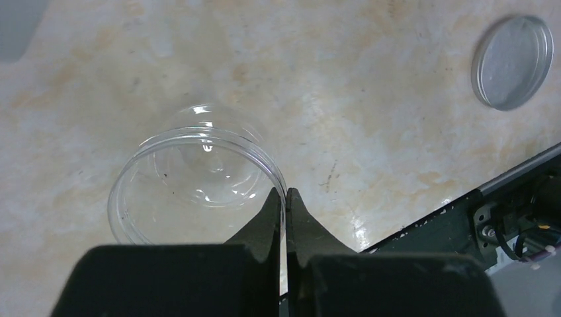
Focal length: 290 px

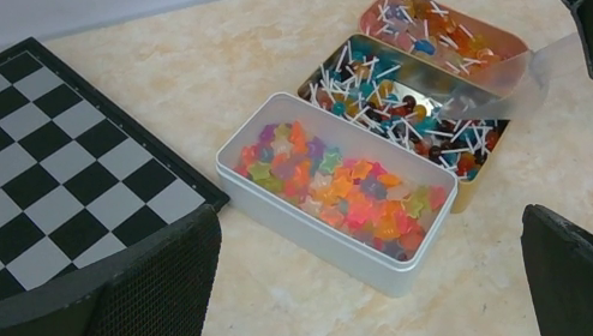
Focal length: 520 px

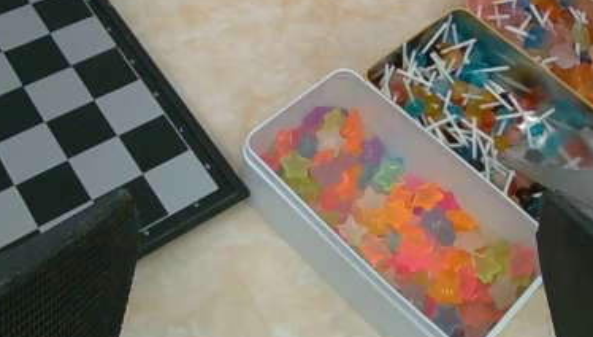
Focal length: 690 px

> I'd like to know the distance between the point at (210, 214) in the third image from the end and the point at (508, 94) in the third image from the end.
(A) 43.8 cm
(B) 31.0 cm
(B)
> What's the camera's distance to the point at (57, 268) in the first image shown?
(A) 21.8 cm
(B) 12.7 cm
(A)
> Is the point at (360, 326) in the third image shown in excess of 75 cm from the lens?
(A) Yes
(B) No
(B)
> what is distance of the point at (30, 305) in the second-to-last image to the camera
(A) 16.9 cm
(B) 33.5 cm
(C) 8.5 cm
(C)
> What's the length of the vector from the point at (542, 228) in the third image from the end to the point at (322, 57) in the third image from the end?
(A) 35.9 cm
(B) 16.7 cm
(A)
